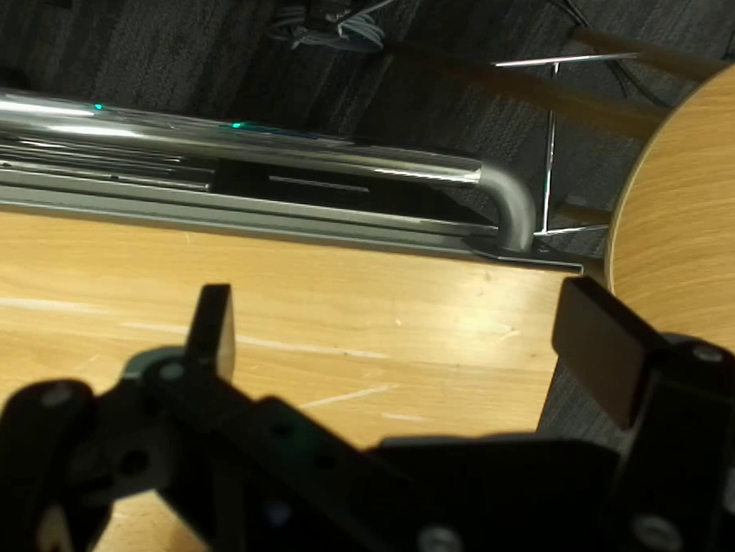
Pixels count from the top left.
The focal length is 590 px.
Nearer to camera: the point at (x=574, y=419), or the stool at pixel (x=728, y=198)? the stool at pixel (x=728, y=198)
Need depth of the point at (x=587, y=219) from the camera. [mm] 1322 mm
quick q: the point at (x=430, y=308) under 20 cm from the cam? no
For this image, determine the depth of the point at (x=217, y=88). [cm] 117.1 cm
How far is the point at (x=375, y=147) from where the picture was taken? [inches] 15.0 in
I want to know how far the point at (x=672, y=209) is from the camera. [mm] 527 mm
